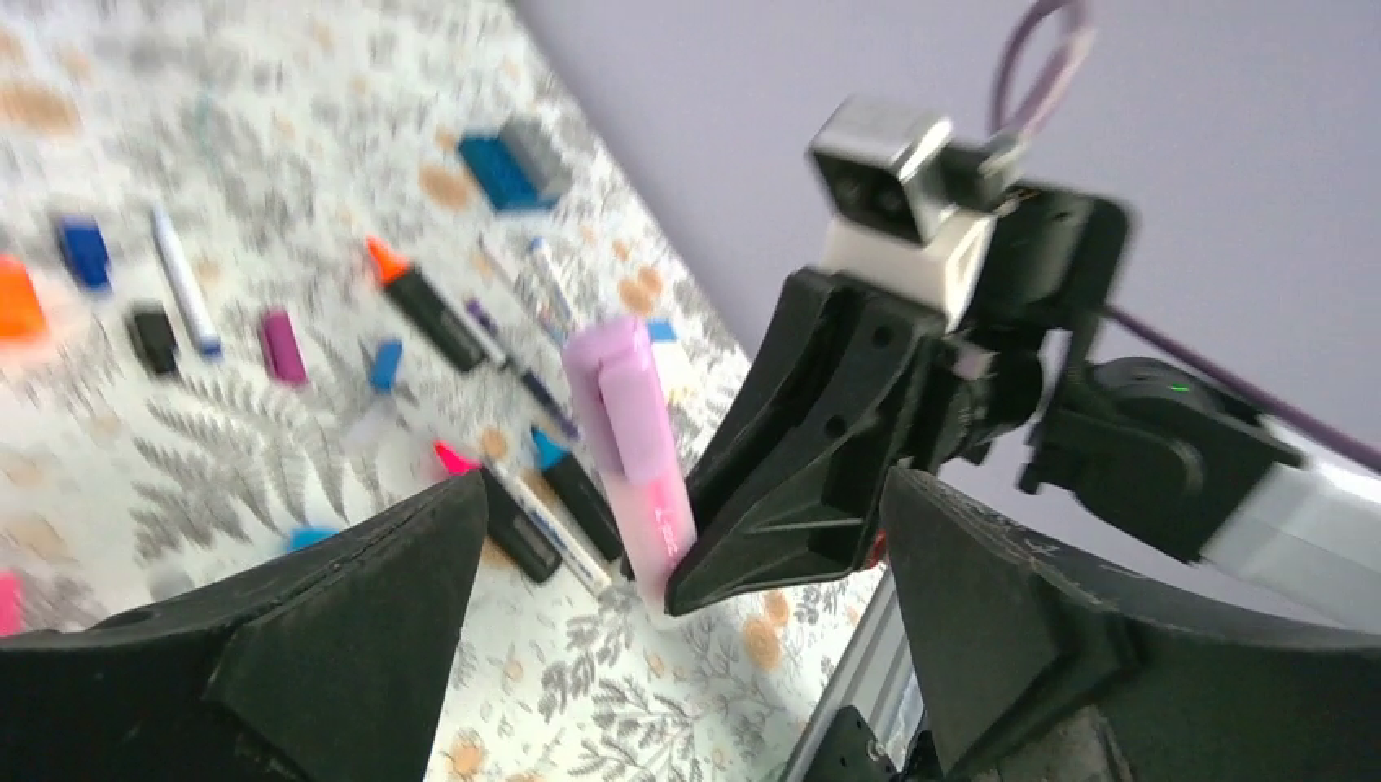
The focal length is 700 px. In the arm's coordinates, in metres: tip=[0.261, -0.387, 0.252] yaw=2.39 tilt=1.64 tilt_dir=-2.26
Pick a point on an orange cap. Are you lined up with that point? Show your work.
Orange cap: at (390, 264)
Going straight down, the gripper lands at: (276, 759)
Gap right in the image ≈ -0.049 m (measured parallel to the ground, though from here the point appears right of the landing spot)
Gap up in the image ≈ 0.266 m
Image right, in the arm's axes = (cos(yaw), sin(yaw)) = (cos(2.39), sin(2.39)) = (-0.731, 0.683)
Image up, in the arm's axes = (-sin(yaw), cos(yaw)) = (-0.683, -0.731)
Move = gap right * image right + gap up * image up = -0.049 * (-0.731, 0.683) + 0.266 * (-0.683, -0.731) = (-0.146, -0.228) m
New position = tip + move = (0.261, -0.387) + (-0.146, -0.228) = (0.115, -0.615) m
Distance to move = sqrt((-0.146)^2 + (-0.228)^2) = 0.271 m
Lined up (within 0.02 m)? 0.271 >= 0.02, so no
